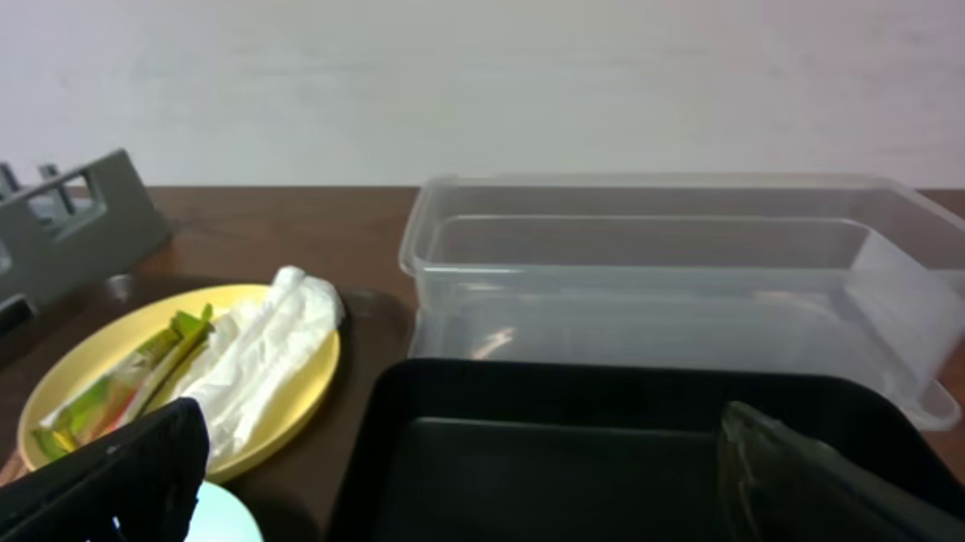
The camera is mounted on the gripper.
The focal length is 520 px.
The round yellow plate at pixel [97, 354] lies ahead of the gripper tips, along the gripper axis, by 8.5 inches.
The horizontal offset in the image from the tool tip to the round yellow plate at pixel [97, 354] is 9.6 inches left.
